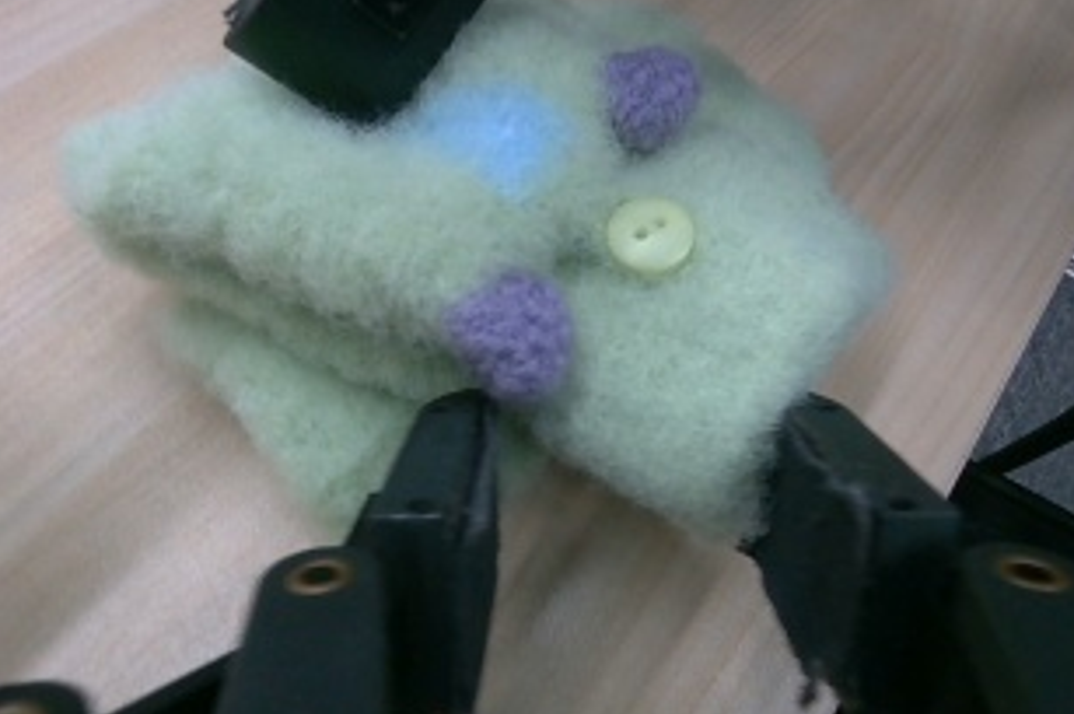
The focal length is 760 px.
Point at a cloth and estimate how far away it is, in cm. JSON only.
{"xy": [648, 306], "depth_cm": 10.4}
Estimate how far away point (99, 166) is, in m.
0.105
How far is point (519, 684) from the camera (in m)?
0.107
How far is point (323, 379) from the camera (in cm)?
10.5
